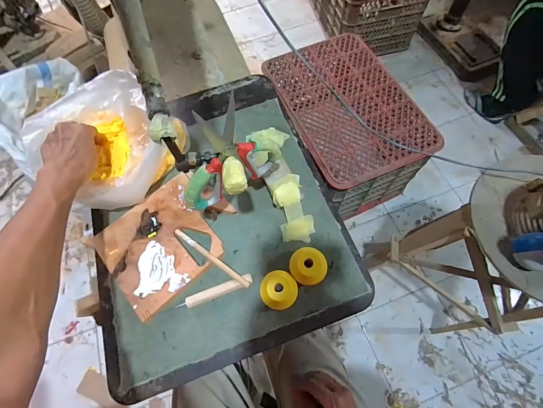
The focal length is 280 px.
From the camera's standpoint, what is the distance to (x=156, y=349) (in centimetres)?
35.8

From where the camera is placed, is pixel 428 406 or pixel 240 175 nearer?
pixel 240 175

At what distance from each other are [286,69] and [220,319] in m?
0.926

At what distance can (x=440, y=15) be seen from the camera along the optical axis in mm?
1581

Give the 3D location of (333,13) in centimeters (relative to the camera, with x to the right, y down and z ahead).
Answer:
(30.2, -93.5, 135.5)

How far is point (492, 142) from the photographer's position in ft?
4.263

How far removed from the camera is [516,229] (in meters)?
0.441

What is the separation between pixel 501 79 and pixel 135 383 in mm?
1615

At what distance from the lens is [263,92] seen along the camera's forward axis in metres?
0.525

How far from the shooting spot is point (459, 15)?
4.775ft

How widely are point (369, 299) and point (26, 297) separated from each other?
1.211 ft

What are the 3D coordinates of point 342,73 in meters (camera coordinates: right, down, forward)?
(0.257, -0.475, 1.005)

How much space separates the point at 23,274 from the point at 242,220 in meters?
0.252

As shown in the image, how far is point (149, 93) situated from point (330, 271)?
0.995 ft

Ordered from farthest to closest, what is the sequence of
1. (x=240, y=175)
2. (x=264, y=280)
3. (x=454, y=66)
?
(x=454, y=66), (x=264, y=280), (x=240, y=175)

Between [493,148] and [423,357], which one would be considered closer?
[423,357]

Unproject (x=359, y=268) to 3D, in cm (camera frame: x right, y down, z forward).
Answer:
(12.2, 8.9, 38.3)

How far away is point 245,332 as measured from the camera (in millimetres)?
357

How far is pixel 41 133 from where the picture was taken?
0.420 meters

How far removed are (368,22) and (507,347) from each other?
1.407 meters

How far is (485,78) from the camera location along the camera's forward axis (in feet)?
4.277

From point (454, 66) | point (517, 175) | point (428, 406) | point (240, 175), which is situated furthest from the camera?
point (454, 66)

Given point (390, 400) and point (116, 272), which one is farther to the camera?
point (390, 400)
